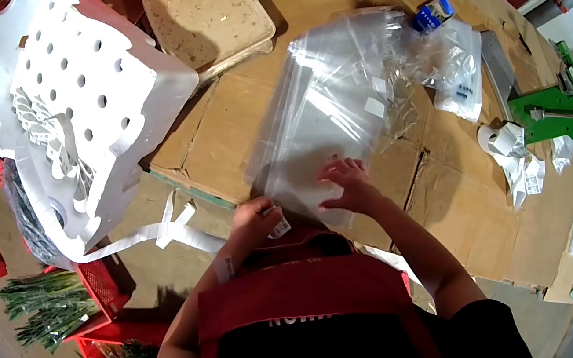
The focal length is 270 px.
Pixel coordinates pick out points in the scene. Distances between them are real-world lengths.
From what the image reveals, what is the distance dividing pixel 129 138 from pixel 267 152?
281mm

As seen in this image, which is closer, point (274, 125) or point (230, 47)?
point (230, 47)

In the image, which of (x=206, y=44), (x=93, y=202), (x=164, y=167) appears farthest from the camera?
(x=164, y=167)

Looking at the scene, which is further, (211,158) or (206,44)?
(211,158)

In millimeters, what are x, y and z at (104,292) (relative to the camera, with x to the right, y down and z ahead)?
(-993, 641, 1150)

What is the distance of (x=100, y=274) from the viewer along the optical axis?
3.924 ft

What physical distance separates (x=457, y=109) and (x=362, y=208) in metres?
0.373

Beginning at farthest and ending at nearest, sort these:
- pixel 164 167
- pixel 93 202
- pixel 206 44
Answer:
pixel 164 167 → pixel 206 44 → pixel 93 202

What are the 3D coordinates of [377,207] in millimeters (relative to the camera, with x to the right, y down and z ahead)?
(164, 52, 465)

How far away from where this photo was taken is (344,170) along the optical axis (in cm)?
52.1

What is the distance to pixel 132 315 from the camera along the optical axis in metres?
1.339

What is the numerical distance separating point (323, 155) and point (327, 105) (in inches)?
4.42

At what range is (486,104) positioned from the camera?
24.88 inches

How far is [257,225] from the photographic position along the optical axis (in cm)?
42.0

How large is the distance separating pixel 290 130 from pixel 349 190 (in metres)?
0.179

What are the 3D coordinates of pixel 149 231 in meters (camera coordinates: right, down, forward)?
(-0.381, 0.151, 0.675)

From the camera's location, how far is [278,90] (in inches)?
21.93

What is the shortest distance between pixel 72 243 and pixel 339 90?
0.659 m

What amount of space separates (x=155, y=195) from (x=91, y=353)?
1.065m

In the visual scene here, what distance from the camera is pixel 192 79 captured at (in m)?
0.413

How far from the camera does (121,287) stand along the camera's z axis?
4.184 feet

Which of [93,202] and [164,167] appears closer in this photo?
[93,202]

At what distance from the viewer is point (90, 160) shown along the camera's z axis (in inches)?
19.46
